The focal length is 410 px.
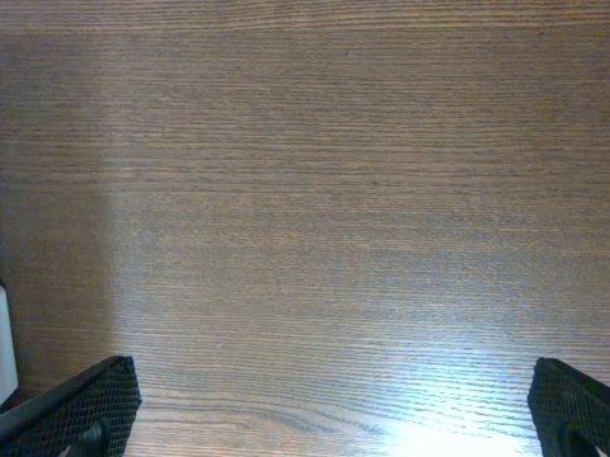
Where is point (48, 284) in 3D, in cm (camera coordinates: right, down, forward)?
(-18.2, 4.0, 30.3)

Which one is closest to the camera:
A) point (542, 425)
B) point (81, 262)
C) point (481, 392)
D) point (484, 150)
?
point (542, 425)

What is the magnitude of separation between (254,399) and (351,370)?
0.239 ft

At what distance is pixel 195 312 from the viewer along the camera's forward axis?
29.3cm

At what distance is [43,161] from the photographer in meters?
0.291

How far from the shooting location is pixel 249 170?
275 millimetres

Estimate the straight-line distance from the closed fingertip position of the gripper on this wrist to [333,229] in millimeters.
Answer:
183

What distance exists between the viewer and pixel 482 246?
263 millimetres

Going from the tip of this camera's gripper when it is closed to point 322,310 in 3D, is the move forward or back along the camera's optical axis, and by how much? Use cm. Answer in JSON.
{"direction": "forward", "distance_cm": 18.7}

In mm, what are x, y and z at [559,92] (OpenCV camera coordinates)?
(158, -85, 245)

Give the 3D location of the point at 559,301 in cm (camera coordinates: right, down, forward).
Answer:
(16.9, 4.8, 26.2)

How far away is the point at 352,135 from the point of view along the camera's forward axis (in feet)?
0.866

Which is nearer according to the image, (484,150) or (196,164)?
(484,150)

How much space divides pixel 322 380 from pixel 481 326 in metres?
0.115

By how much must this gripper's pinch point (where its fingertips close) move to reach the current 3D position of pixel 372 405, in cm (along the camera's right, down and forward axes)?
(4.2, 9.0, 19.2)

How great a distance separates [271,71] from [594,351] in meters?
0.282

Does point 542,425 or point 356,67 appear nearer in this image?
point 542,425

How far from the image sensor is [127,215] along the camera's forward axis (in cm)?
28.9

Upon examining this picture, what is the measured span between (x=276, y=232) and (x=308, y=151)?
0.058 m

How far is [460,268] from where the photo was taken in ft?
0.876

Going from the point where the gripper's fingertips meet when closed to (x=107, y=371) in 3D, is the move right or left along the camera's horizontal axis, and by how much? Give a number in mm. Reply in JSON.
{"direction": "left", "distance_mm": 46}

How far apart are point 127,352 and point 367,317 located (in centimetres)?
17.4

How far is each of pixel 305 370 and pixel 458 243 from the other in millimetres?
136

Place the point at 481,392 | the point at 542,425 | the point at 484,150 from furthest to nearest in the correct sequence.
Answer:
the point at 481,392 > the point at 484,150 > the point at 542,425

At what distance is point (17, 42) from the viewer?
282 millimetres

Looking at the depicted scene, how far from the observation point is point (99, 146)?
285mm
